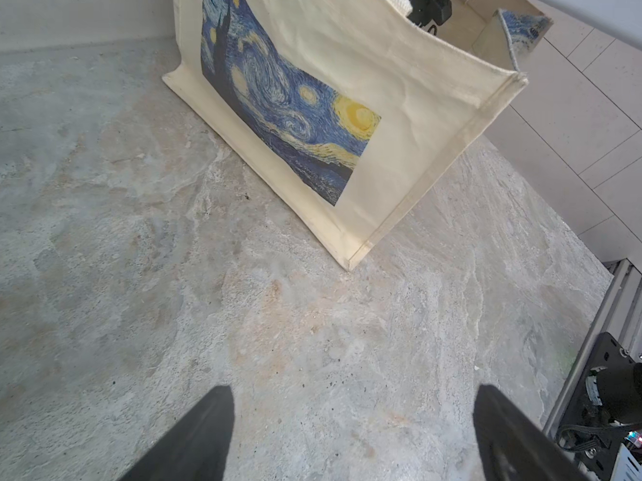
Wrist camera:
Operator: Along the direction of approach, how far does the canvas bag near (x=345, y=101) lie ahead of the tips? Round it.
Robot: The canvas bag near (x=345, y=101): 21 cm.
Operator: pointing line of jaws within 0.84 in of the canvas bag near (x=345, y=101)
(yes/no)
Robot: no
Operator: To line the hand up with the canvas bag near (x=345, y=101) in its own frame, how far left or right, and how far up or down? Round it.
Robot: Shift 1 cm to the left and 5 cm up.
